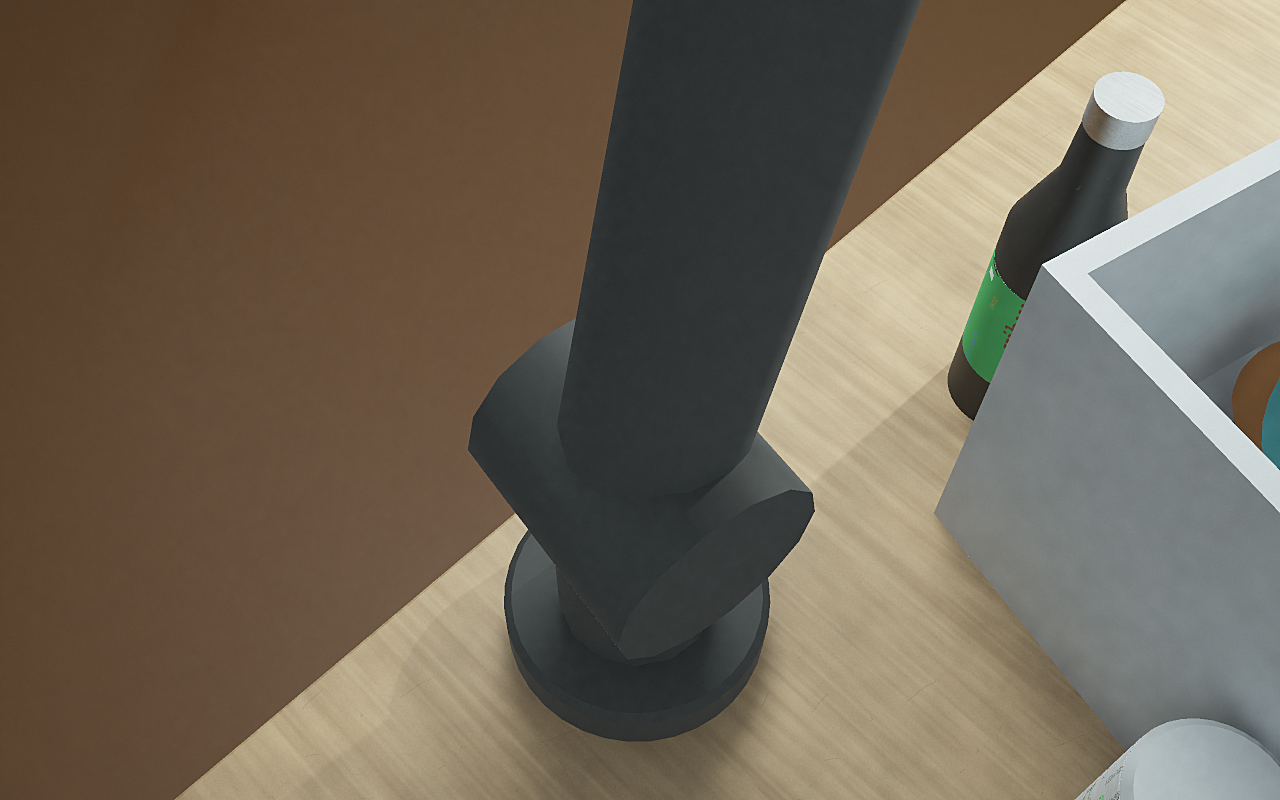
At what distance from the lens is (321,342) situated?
1.788 metres

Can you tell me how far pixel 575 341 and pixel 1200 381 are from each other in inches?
17.70

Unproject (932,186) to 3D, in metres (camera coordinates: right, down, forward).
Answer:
(0.187, -0.136, 0.843)

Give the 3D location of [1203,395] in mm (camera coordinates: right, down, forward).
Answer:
(213, -2, 500)

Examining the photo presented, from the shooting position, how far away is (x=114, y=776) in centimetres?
147.5

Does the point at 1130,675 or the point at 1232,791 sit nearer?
the point at 1232,791

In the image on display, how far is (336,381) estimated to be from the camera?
5.758ft

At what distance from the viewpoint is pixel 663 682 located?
631 mm

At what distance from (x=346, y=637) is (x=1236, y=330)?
3.696 ft

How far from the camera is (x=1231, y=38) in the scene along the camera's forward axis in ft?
3.008

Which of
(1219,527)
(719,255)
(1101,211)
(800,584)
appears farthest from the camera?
(800,584)

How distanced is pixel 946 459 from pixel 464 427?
1.061 metres

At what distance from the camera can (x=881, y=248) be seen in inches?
32.12

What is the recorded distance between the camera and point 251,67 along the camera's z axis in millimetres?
2061

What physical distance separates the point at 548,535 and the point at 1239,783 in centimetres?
29.6

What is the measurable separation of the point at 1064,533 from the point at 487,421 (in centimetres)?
27.2

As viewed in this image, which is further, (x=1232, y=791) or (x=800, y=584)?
(x=800, y=584)

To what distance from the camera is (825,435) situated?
29.31 inches

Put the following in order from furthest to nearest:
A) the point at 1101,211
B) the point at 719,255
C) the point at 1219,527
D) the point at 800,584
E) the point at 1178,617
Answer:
the point at 800,584
the point at 1101,211
the point at 1178,617
the point at 1219,527
the point at 719,255

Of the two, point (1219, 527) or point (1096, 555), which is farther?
point (1096, 555)

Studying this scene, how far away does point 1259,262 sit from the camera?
64.7 cm

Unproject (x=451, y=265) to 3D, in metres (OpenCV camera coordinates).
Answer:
(-0.266, -0.189, 1.859)

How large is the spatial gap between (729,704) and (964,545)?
15.6cm
